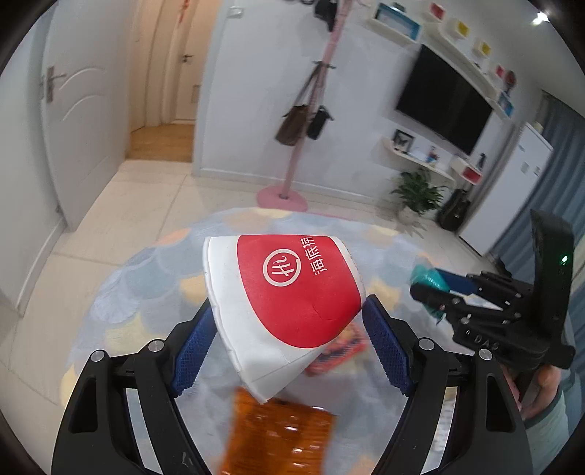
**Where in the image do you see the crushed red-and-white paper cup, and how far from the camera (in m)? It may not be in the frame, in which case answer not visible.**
column 285, row 292, 0.1m

